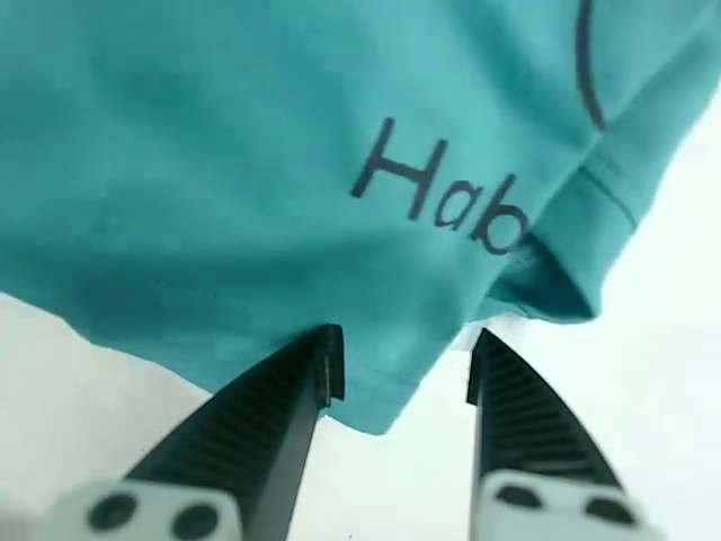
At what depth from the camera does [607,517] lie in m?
0.072

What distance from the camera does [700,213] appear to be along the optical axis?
0.180 m

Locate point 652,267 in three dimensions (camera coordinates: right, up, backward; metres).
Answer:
(0.104, 0.001, -0.188)

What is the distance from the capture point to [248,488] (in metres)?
0.082

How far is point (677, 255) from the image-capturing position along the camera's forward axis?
0.611 feet

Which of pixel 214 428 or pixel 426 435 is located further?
pixel 426 435

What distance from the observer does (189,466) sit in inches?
3.38

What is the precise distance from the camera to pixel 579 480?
0.081 meters

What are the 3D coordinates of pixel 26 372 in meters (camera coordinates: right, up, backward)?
(-0.140, -0.041, -0.206)

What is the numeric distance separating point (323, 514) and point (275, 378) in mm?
152

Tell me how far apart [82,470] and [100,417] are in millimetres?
32

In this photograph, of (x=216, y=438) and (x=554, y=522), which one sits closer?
(x=554, y=522)

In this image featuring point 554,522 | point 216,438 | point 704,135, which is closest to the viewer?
point 554,522

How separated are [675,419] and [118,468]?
0.789ft

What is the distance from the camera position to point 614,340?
7.87 inches

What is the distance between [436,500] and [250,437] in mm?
166

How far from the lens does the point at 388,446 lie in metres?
0.220

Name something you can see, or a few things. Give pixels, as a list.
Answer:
- teal shirt (282, 169)
